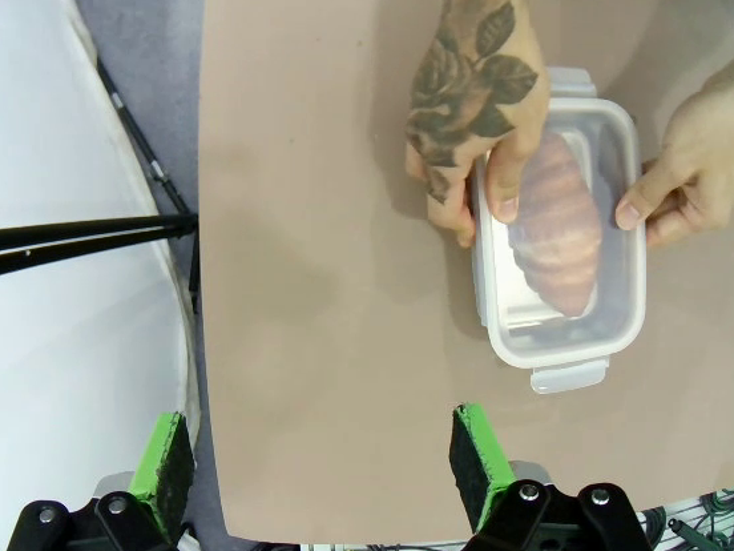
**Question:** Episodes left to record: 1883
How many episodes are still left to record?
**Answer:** 1883 episodes

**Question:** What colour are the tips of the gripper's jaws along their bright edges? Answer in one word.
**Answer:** Green

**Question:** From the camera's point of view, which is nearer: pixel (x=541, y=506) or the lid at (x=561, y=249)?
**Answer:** Comparing pixel (x=541, y=506) with the lid at (x=561, y=249), the nearer to the camera is pixel (x=541, y=506).

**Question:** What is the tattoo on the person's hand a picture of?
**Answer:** It shows a rose-like flower with leaves in dark ink.

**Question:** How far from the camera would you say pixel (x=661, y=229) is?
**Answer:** From the lens, pixel (x=661, y=229) is about 31.5 cm away.

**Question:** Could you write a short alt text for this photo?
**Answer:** Two hands hold a clear-topped plastic food container over a tan surface, with a robot gripper's jaws in the foreground.

